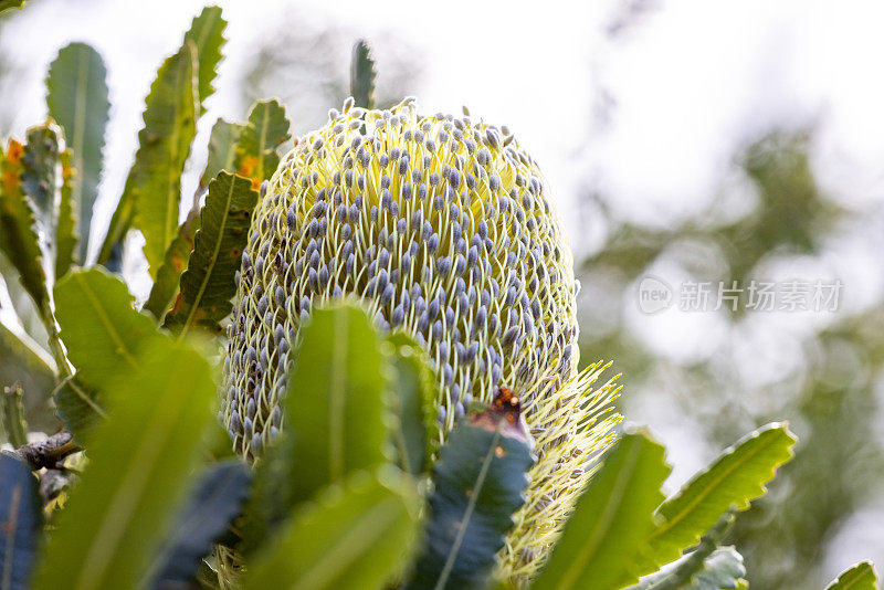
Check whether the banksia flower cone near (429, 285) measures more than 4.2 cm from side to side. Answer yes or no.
yes
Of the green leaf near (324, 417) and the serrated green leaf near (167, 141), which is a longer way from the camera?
That's the serrated green leaf.
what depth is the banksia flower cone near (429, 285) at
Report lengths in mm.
Somewhere near 277 mm.
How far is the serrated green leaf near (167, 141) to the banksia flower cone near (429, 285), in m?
About 0.123 m.
